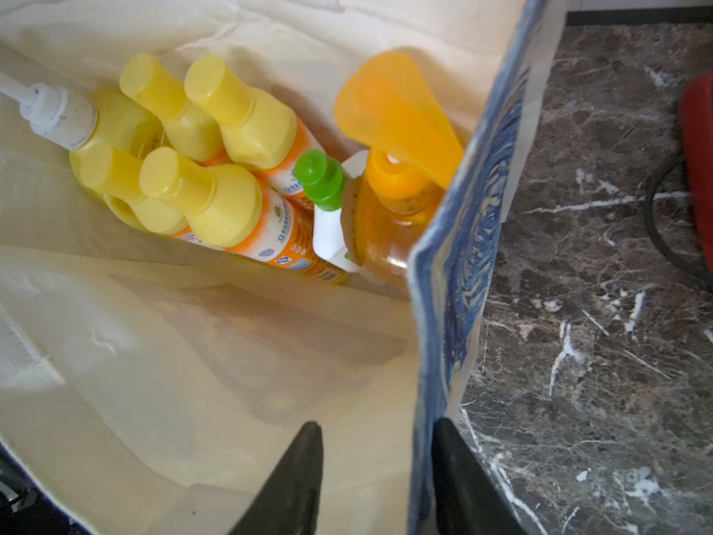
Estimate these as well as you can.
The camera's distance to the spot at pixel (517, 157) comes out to 17.2 centimetres.
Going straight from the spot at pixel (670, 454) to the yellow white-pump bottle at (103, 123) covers 51.9 centimetres.
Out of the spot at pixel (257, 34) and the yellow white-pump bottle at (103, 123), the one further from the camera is the yellow white-pump bottle at (103, 123).
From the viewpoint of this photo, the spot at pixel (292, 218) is 24.1 centimetres away.
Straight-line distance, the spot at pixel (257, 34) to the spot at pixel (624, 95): 37.9 centimetres.
